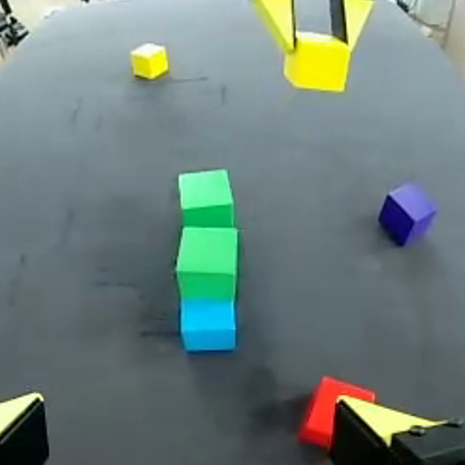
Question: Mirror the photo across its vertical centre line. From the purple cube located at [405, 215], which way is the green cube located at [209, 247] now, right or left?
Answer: right

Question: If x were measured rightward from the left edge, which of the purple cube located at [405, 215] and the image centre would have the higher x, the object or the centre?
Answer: the object

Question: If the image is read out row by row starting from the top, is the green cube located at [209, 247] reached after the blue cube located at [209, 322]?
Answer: no

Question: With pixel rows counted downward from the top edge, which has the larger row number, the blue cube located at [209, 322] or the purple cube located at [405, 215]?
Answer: the blue cube

